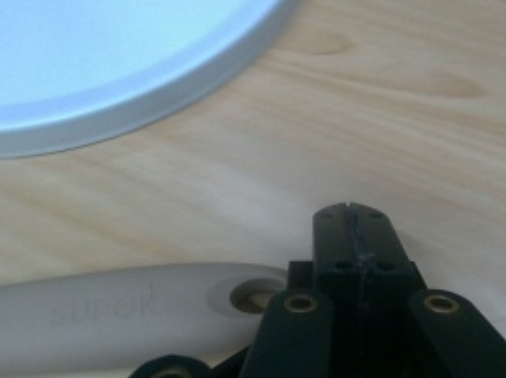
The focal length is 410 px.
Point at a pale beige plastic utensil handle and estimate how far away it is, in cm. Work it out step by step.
Pixel: (106, 320)
Opposite edges: (92, 276), (100, 367)
Size in the image = sqrt((100 - 92)^2 + (367 - 276)^2) = 91 px
Physical size: about 2.3 cm
Depth = focal length * physical size / size in the image = 410 * 2.3 / 91 = 10.4 cm
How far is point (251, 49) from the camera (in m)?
0.142
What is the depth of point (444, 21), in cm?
15.4
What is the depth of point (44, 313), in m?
0.099
